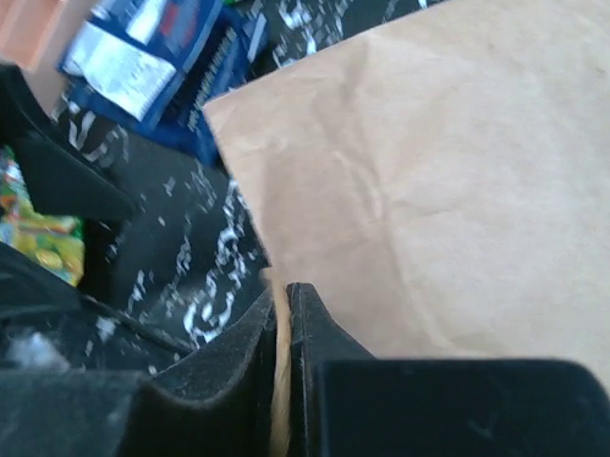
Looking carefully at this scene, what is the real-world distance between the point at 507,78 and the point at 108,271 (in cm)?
39.8

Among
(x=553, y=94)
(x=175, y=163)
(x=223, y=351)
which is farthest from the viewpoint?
(x=175, y=163)

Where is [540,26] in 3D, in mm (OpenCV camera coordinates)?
(116, -99, 234)

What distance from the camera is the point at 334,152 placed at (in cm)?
21.8

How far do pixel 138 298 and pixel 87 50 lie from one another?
25.4 cm

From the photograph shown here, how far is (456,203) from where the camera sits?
0.210 m

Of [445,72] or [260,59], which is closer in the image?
[445,72]

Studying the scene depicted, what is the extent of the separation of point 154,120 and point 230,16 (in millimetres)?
116

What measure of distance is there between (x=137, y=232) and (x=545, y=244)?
37.6 centimetres

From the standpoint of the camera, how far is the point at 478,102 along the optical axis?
0.733ft

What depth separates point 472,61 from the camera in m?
0.232

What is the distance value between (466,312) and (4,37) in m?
0.512

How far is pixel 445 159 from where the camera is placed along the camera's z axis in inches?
8.51

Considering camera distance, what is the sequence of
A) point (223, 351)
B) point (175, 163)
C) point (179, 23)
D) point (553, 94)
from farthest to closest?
point (175, 163) → point (179, 23) → point (553, 94) → point (223, 351)

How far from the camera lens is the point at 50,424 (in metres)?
0.031

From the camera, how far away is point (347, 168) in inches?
8.47

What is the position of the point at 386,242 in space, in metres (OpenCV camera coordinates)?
(0.035, 0.006, 0.203)

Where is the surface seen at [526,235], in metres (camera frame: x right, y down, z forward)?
(0.095, 0.003, 0.204)

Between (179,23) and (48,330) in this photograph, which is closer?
(179,23)

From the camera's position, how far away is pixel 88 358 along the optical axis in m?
0.470

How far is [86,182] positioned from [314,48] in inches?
9.13

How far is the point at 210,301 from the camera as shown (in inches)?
17.00
